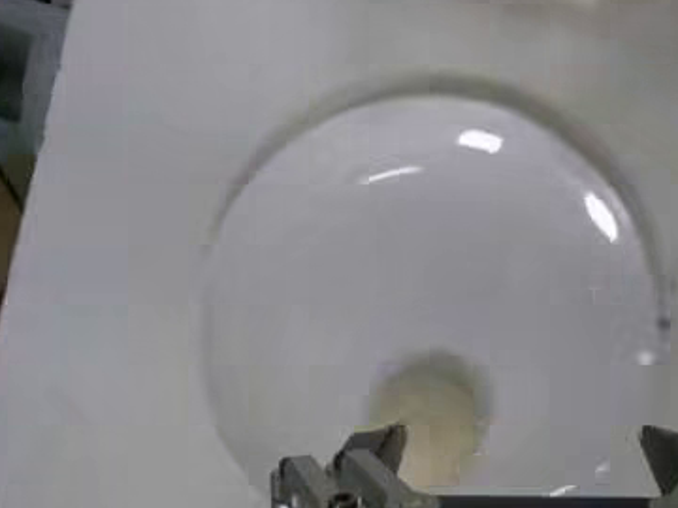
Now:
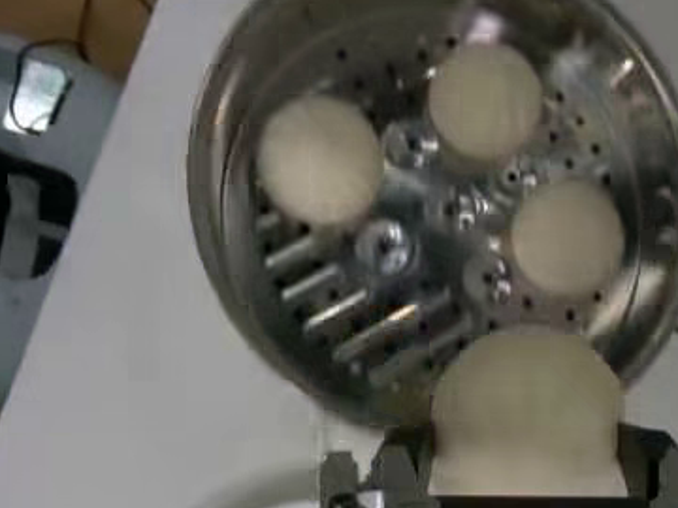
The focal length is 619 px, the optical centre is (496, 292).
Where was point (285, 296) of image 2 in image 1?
out of view
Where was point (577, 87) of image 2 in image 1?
out of view
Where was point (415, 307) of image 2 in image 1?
out of view
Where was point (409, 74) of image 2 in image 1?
out of view
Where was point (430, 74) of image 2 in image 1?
out of view
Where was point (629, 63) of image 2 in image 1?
out of view
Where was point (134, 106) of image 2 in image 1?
out of view
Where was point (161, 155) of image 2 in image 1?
out of view
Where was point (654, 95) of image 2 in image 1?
out of view
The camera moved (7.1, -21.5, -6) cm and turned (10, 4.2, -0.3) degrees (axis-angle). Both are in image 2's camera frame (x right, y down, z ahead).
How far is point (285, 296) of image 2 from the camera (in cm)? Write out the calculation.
Match in image 1: out of view, so can't triangulate
Depth ≈ 37.9 cm
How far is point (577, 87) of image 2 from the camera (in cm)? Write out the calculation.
Match in image 1: out of view, so can't triangulate
Depth ≈ 43.7 cm
